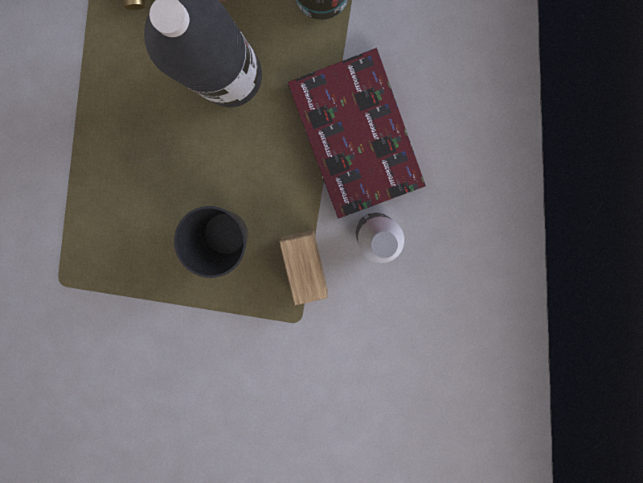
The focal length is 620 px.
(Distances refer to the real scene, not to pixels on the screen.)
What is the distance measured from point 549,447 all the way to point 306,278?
430 millimetres

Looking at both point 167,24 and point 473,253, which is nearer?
point 167,24

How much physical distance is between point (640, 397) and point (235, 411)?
1.767 ft

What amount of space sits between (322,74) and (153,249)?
1.092ft

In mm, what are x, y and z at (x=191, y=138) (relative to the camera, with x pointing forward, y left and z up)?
(840, 177, 140)

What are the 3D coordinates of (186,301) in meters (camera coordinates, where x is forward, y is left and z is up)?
(0.864, 0.189, -0.084)

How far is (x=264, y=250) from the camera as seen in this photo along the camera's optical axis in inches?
33.63

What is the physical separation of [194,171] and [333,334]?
0.297 metres

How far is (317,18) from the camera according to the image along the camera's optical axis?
0.808 metres

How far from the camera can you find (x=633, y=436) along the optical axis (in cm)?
80.6

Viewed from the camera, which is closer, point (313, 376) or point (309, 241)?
point (309, 241)

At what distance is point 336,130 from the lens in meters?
0.812

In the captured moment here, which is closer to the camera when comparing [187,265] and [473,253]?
[187,265]

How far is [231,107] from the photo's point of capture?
2.736 ft

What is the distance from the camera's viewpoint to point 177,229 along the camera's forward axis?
29.26 inches

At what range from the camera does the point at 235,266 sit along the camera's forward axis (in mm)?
747

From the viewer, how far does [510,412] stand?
0.873 meters
